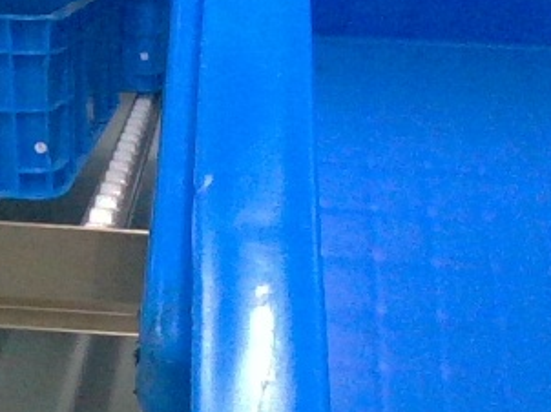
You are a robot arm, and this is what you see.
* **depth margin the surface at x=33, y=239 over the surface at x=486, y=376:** 33 cm.
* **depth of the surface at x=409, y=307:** 27 cm.
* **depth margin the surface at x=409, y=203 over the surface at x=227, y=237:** 20 cm.
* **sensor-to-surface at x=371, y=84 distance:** 31 cm.
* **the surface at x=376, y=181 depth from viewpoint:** 29 cm.
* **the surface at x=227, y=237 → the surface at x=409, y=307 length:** 19 cm.
